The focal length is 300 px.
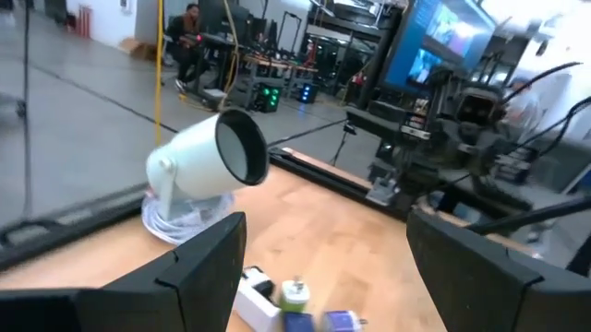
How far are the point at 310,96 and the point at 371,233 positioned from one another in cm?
529.7

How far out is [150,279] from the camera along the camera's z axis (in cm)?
6.1

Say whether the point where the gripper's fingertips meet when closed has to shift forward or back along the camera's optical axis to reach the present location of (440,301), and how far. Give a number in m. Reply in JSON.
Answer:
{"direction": "back", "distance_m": 0.023}

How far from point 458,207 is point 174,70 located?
547.5cm

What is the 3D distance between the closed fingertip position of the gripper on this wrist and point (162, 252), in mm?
358

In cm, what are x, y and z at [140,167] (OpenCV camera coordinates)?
(-121.3, -1.5, 229.9)

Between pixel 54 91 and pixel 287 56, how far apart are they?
11.413 feet

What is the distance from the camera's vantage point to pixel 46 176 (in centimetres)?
186.6

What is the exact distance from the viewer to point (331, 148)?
13.444ft

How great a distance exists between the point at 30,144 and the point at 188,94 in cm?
271.7

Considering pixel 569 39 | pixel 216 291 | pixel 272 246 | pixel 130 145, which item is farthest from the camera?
pixel 569 39

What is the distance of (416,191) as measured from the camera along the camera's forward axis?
0.70 meters

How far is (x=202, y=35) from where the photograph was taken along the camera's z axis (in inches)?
171.62

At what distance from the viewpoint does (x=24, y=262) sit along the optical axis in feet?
1.07

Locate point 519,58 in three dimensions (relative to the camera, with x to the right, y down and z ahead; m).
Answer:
(3.186, -1.597, 4.259)

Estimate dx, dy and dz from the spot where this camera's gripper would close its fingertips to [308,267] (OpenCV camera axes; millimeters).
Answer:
(7, 132, 347)

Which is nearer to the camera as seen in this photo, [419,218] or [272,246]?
[419,218]

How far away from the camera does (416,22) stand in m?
1.06

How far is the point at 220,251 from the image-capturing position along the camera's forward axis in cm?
8.0

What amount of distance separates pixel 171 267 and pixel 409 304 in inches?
18.09

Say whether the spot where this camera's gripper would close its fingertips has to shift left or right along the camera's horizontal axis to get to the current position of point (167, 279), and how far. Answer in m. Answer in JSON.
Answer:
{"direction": "left", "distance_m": 0.037}

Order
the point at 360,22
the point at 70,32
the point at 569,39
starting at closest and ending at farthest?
the point at 569,39 → the point at 360,22 → the point at 70,32

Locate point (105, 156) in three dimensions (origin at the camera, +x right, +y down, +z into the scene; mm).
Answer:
(-1493, -102, 2306)

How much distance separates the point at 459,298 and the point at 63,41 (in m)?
7.15

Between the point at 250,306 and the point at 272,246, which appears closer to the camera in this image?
the point at 250,306

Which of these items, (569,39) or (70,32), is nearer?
(569,39)

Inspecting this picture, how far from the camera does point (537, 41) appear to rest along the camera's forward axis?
4110 mm
